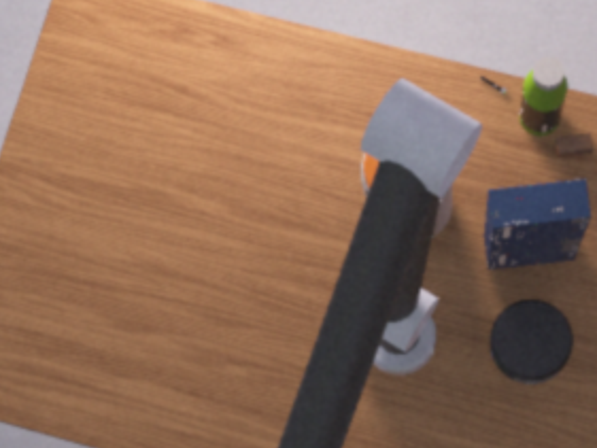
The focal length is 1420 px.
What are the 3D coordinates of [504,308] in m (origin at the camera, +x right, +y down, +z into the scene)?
(0.212, 0.087, 1.443)

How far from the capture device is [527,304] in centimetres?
143.8

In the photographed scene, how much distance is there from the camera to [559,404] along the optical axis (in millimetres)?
1445

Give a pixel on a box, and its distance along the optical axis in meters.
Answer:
[536, 224], 1.306 meters

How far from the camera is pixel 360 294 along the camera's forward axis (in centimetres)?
97.9

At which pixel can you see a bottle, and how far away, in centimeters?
(542, 96), 140.7 centimeters

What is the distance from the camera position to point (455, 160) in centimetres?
95.0

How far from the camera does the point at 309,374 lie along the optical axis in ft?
3.293

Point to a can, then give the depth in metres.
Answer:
[532,340], 1.429 metres

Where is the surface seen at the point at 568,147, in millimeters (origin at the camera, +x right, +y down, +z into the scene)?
(286, -81, 1495)

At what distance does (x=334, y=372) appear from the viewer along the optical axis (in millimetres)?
991

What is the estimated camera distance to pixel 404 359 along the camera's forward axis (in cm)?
143.8

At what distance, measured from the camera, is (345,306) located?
98.4 cm
